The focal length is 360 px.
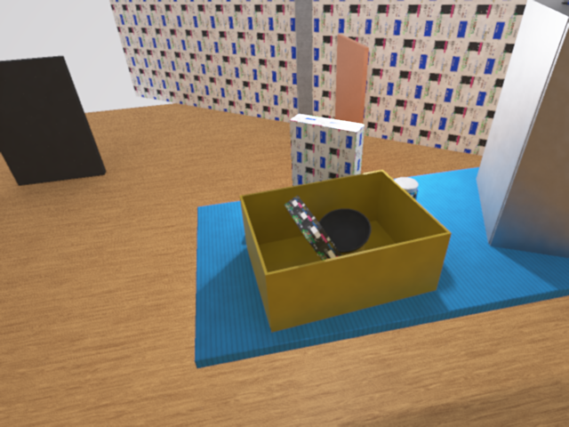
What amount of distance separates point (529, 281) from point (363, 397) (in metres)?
0.956

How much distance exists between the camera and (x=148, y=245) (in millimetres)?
2464

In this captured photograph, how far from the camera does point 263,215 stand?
96.6cm

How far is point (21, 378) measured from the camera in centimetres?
169.3

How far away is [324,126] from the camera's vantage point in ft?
3.166

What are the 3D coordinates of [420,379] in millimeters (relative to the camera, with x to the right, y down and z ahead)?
(599, 732, 1594)

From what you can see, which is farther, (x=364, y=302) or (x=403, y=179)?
(x=403, y=179)

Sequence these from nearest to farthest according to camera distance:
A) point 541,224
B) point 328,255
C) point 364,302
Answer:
point 328,255
point 364,302
point 541,224

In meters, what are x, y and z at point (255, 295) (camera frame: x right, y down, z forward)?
(-0.069, 0.197, 0.865)

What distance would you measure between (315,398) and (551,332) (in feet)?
3.962

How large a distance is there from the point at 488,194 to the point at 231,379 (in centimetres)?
130.1

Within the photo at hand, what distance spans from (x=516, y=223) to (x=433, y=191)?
32.3 centimetres

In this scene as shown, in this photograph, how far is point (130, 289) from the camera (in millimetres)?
2133

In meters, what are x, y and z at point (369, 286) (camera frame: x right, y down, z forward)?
(0.183, 0.158, 0.779)

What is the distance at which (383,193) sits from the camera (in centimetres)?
100.5

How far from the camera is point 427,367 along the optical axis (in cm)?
163.8

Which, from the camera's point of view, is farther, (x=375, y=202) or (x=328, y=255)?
(x=375, y=202)

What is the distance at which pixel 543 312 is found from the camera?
1854 mm

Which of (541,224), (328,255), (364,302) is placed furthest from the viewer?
(541,224)

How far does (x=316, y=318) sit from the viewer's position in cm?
78.9

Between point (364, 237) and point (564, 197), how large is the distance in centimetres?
47.0

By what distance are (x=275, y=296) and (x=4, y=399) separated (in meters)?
1.658

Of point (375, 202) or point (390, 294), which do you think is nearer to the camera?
point (390, 294)
